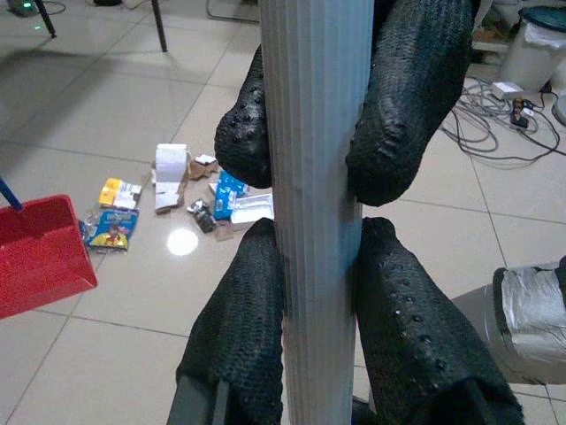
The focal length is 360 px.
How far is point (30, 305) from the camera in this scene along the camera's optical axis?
0.88 meters

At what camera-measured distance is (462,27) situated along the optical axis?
0.09 metres

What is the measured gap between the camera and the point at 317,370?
0.342ft

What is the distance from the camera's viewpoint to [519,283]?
0.27 metres

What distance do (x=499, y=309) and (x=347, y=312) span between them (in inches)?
9.53

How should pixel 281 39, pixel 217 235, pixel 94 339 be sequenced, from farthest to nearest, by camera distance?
pixel 217 235, pixel 94 339, pixel 281 39

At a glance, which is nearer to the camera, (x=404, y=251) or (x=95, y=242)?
(x=404, y=251)

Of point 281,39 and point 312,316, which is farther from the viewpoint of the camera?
point 312,316

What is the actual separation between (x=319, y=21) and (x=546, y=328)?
279 millimetres

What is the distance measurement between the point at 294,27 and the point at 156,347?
0.92 m

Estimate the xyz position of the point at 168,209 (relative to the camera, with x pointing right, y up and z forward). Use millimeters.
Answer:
(-362, 2, 1107)

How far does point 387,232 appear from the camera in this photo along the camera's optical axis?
0.09 meters

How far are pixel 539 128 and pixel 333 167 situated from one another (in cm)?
189.0

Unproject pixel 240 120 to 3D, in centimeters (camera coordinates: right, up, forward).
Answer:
(-1.0, 2.1, 8.4)

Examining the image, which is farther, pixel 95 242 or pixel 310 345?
pixel 95 242

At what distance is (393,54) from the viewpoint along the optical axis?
8.3 cm

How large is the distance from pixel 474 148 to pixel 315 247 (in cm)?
156.7

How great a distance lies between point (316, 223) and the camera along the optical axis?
0.07 metres

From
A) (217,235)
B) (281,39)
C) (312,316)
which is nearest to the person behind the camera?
(281,39)

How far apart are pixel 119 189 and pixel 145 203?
8.4 cm

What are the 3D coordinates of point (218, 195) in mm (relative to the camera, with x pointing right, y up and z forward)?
(-206, 46, 1107)

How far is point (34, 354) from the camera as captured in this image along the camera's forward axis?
814 millimetres

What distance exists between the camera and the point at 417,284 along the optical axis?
69 mm
